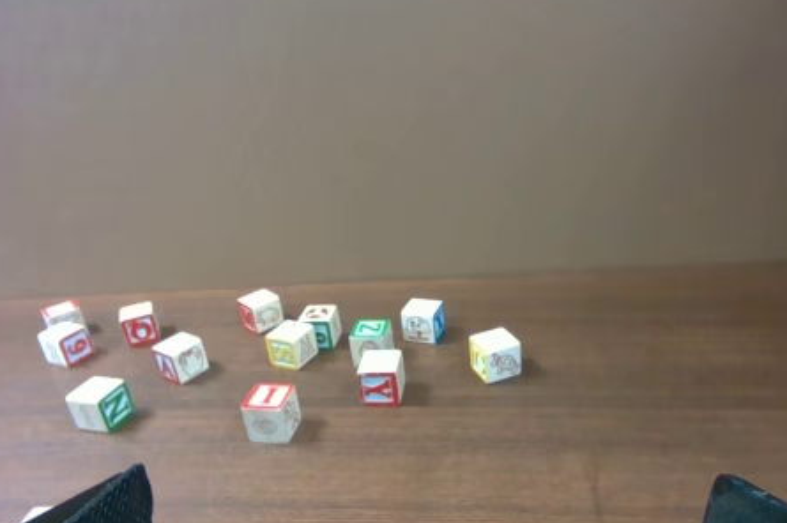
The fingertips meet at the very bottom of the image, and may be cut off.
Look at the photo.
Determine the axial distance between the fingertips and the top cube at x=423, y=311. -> About 377 mm.
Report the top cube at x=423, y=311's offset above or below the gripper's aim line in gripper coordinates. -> 153 mm down.
